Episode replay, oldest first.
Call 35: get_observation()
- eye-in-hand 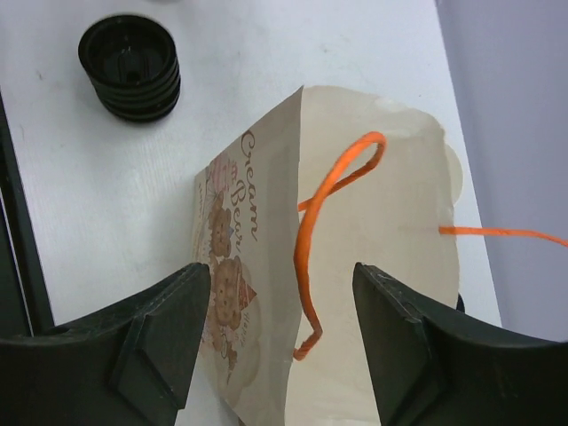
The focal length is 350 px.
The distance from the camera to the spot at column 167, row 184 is 411 mm.
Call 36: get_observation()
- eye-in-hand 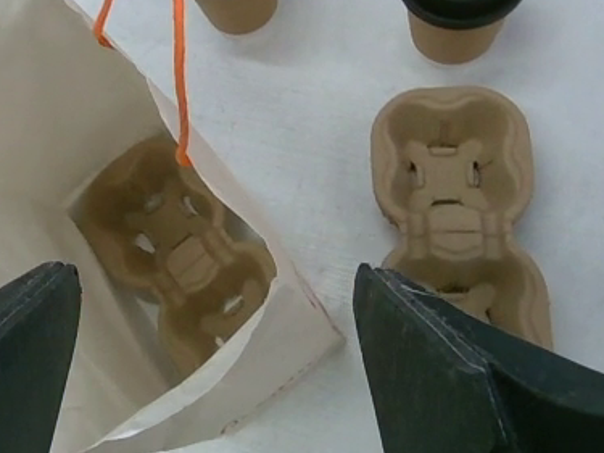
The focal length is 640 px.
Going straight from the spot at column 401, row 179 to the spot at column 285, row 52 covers 170 mm.
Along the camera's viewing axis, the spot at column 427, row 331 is 106 mm out.
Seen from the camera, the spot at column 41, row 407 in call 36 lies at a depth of 120 mm.
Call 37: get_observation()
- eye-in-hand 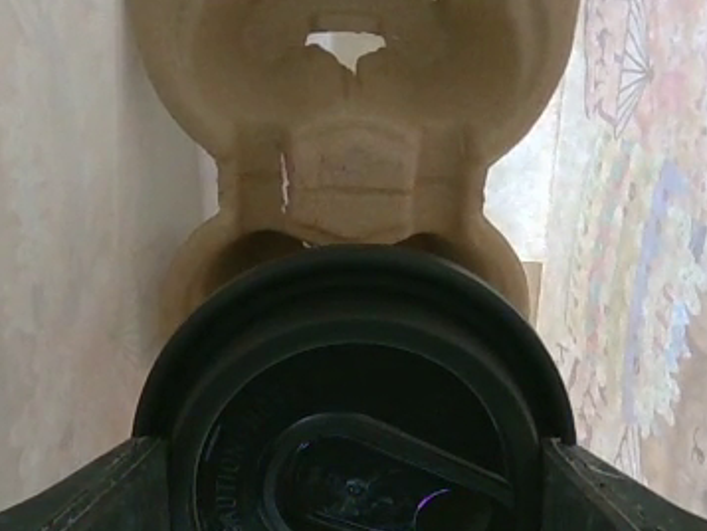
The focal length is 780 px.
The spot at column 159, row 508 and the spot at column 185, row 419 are 18 mm apart.
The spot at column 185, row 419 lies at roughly 137 mm from the camera.
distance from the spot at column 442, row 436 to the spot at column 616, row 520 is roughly 41 mm
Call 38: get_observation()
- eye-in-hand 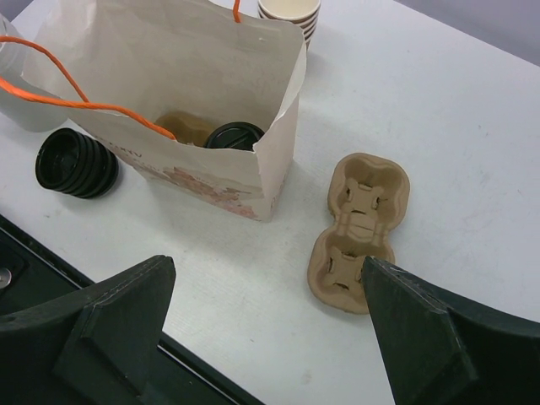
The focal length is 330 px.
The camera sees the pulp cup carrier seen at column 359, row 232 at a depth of 428 mm.
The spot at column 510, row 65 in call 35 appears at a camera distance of 596 mm.
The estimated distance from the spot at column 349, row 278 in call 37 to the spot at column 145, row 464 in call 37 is 49 mm.
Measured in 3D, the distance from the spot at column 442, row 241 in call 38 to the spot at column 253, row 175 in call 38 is 340 mm.
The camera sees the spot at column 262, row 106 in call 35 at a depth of 476 mm.
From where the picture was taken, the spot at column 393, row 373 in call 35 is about 98 mm away.
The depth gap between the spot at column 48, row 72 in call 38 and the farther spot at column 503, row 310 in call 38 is 170 mm.
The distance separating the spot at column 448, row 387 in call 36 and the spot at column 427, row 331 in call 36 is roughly 11 mm.
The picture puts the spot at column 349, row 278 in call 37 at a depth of 144 mm.
